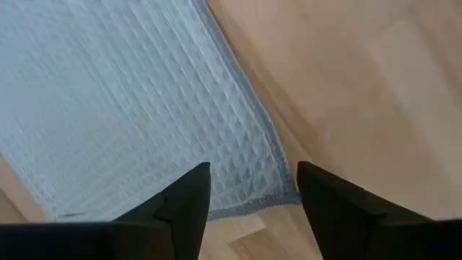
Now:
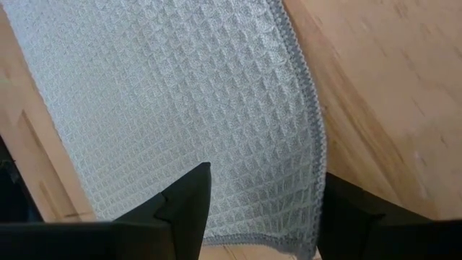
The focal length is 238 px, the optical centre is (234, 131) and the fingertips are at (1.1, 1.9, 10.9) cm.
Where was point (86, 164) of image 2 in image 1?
[36, 176]
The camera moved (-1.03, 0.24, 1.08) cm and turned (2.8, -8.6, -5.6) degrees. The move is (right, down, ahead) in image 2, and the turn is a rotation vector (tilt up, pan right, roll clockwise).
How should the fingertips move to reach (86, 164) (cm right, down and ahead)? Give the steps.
Same point in image 1: (36, 176)
Lens distortion: small
Without the rotation = (36, 176) rotated by (-2.8, 8.6, 5.6) degrees = (85, 167)
Parallax in y = 167 - 164 = 3 px, too small to triangulate
Depth ~ 19.1 cm
Right of the camera = (x - centre x) * depth / focal length = (86 - 234) * 19.1 / 238 = -11.9 cm
Down from the camera = (y - centre y) * depth / focal length = (164 - 131) * 19.1 / 238 = 2.6 cm
From the fingertips = (right, down, depth) - fingertips = (-11.9, 2.6, 19.1) - (1.1, 1.9, 10.9) = (-13.0, 0.7, 8.2) cm
Between the fingers? no
